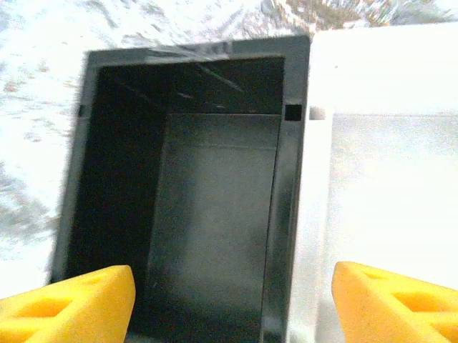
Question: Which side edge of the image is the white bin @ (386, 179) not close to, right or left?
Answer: left

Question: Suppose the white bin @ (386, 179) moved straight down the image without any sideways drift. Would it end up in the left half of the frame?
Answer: no

